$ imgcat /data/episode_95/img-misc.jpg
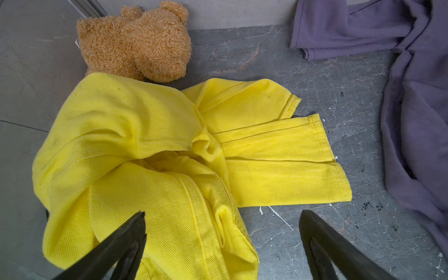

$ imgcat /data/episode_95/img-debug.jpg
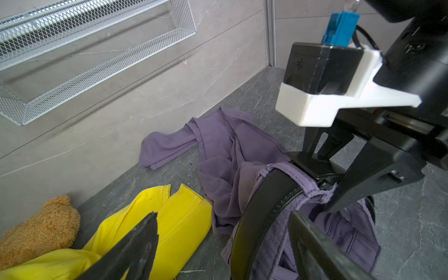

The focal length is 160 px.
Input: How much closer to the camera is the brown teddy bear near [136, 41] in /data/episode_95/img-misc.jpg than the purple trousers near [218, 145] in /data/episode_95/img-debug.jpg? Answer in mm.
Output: 240
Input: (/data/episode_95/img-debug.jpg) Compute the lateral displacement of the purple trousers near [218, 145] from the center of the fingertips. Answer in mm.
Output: left: 19
